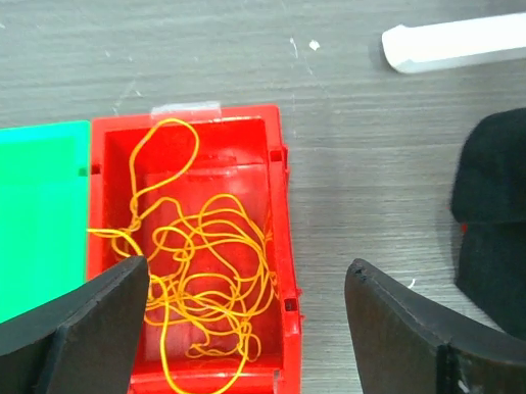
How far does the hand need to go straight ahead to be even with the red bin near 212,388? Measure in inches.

0.3

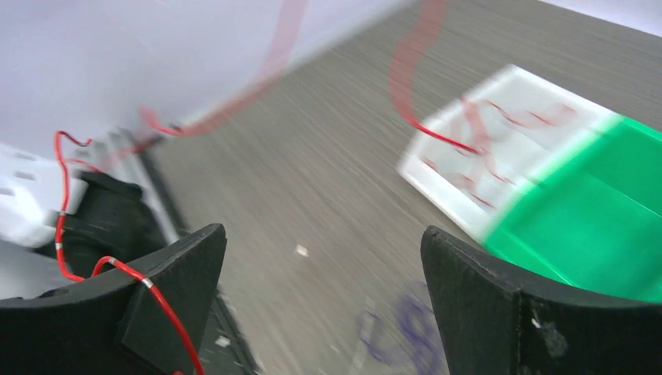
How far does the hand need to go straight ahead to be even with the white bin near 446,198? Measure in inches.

5.6

